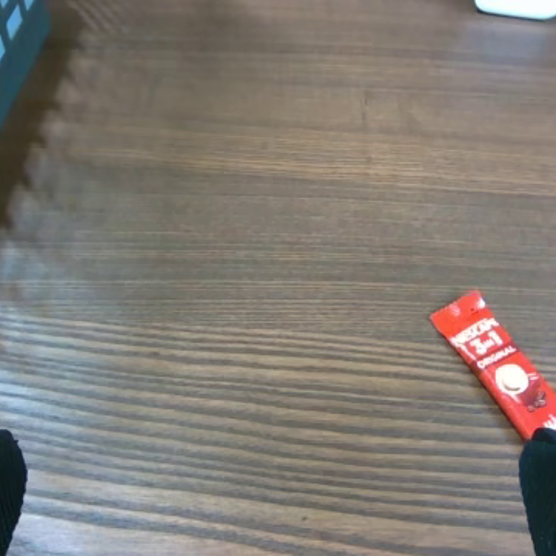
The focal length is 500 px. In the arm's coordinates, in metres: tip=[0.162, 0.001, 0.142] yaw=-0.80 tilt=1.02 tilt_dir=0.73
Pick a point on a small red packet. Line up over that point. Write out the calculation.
Small red packet: at (522, 393)
Spot straight below the gripper: (249, 535)
Error right in the picture ≈ 0.142 m
Error up in the picture ≈ 0.069 m
Picture right, in the arm's axes = (cos(yaw), sin(yaw)) = (cos(-0.80), sin(-0.80)) = (0.697, -0.717)
Picture up, in the arm's axes = (-sin(yaw), cos(yaw)) = (0.717, 0.697)
Move = error right × picture right + error up × picture up = 0.142 × (0.697, -0.717) + 0.069 × (0.717, 0.697) = (0.148, -0.054) m
Goal = tip + move = (0.162, 0.001) + (0.148, -0.054) = (0.310, -0.053) m
Length of the move = √(0.148² + (-0.054)²) = 0.158 m
Lined up before the move (within 0.02 m)? 0.158 ≥ 0.02, so no
